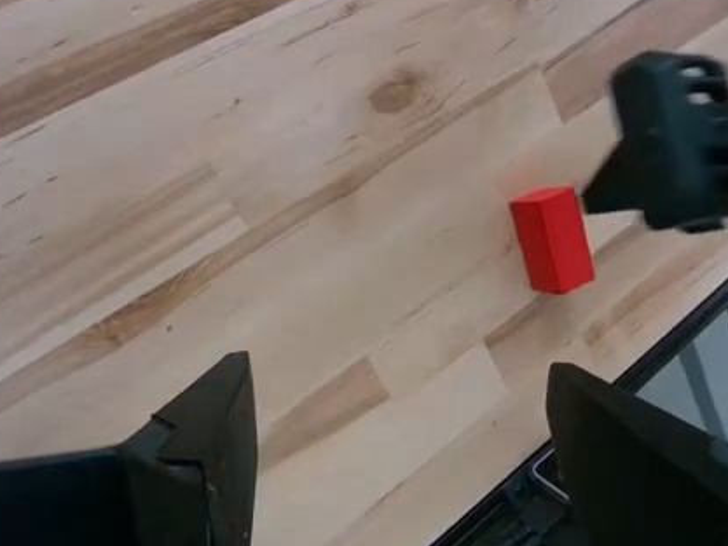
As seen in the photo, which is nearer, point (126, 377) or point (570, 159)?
point (126, 377)

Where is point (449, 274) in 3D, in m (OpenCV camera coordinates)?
(0.051, 0.001, 0.337)

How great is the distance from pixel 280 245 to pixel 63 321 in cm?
10.6

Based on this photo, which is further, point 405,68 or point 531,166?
point 531,166

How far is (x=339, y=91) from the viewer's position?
0.302 meters

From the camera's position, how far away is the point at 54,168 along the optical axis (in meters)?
0.257

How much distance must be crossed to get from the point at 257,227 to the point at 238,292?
34mm

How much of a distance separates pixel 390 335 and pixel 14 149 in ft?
0.661

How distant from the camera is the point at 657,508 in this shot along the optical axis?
0.068m

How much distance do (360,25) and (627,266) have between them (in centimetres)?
24.3

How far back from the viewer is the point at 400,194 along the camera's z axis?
1.051 ft

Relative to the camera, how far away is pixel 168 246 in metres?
0.278

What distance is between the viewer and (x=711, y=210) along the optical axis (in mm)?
210

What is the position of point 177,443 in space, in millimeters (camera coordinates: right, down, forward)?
(-22, 20, 67)

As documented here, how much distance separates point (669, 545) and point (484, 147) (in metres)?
0.295

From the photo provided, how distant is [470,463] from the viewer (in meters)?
0.356

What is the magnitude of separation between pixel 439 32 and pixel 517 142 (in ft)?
0.263

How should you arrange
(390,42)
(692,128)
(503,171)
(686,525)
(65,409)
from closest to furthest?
(686,525)
(692,128)
(65,409)
(390,42)
(503,171)

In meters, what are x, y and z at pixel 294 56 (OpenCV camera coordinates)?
(-0.035, -0.109, 0.292)

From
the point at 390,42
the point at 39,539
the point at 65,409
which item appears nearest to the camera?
the point at 39,539

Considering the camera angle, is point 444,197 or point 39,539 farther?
point 444,197

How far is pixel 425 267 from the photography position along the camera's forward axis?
1.083ft

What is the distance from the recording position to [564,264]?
332mm
